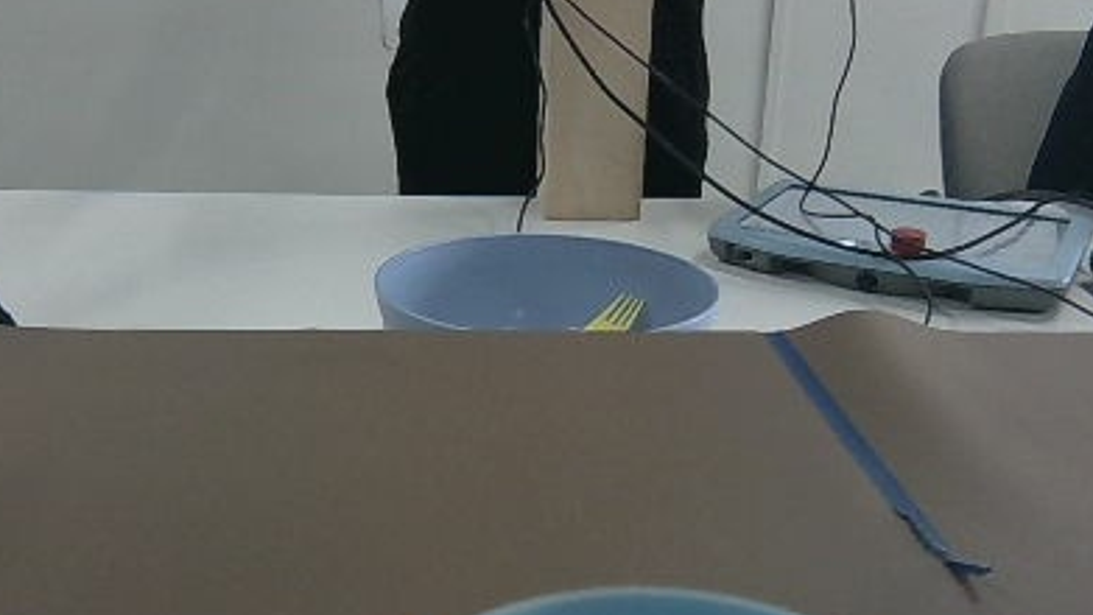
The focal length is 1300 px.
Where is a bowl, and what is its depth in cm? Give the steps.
Position in the image: (487, 283)
Edges: (375, 283), (714, 283)
Apparent size = 714 − 375 = 339 px
Physical size ≈ 19.6 cm
Distance from the camera = focal length × physical size / apparent size = 1300 × 19.6 / 339 = 75.2 cm
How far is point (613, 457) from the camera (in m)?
0.51
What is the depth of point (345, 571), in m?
0.42
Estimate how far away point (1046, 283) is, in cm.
100.2
